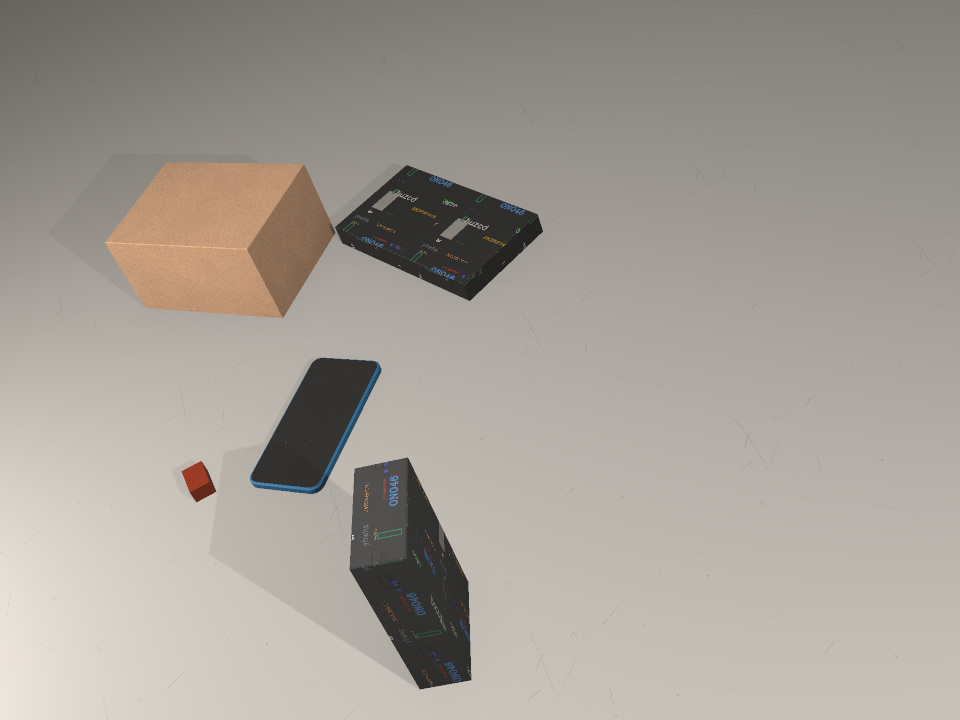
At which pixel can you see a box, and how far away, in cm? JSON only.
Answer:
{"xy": [223, 238], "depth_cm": 128.3}

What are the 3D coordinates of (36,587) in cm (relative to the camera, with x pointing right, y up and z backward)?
(-39.3, -20.1, -115.8)

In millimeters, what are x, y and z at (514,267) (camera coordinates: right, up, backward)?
(34, 91, -1282)

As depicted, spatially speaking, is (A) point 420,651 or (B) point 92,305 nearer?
(A) point 420,651

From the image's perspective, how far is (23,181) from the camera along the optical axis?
1.66 meters

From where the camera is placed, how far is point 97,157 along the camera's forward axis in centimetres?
165.1

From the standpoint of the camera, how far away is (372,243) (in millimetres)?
1331

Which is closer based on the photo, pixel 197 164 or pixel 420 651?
pixel 420 651

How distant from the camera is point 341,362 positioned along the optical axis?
1.24 metres

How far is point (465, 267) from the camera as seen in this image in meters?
1.26

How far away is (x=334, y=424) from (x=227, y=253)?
21.8 centimetres

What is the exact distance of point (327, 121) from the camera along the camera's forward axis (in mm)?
1562

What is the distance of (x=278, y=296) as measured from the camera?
1314mm

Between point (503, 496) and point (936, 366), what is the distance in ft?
1.20

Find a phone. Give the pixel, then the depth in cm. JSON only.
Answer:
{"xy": [316, 425], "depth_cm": 119.1}

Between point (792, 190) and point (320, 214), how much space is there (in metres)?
0.48

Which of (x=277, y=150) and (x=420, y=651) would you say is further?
(x=277, y=150)

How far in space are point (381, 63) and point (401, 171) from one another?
0.28 meters

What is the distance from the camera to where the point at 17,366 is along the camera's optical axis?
1.39m
